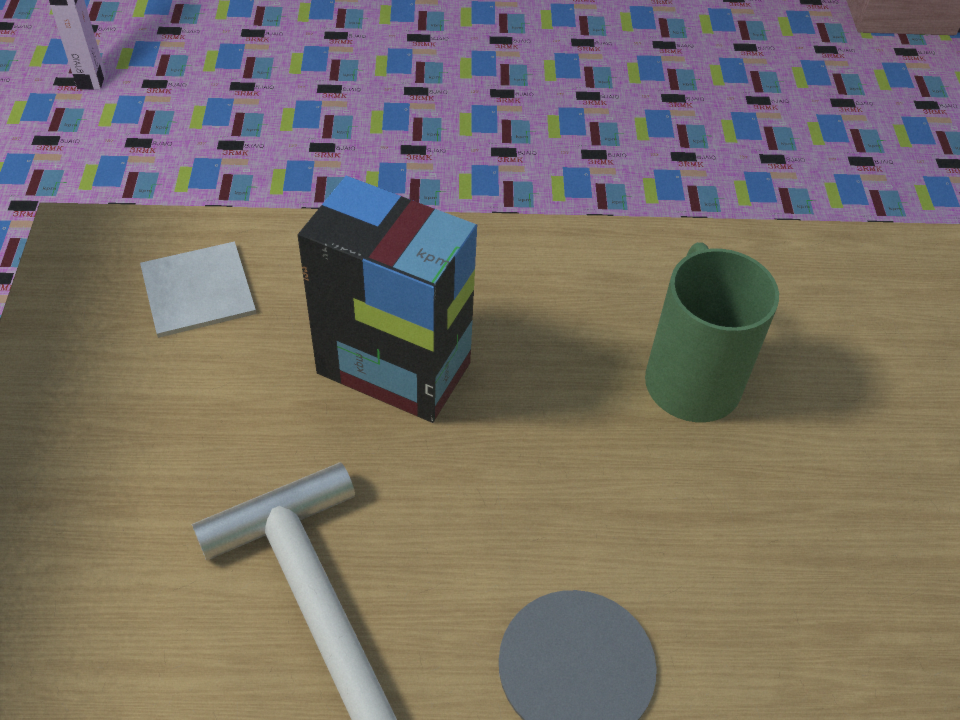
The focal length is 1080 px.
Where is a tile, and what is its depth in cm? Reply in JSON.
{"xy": [197, 289], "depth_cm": 88.5}
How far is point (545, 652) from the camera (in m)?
0.71
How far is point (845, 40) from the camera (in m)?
2.39
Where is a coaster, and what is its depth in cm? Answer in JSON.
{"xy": [576, 660], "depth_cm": 70.8}
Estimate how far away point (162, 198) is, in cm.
202.0
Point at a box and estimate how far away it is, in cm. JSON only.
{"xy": [389, 295], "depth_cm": 72.3}
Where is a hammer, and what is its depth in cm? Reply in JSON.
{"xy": [305, 575], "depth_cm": 71.3}
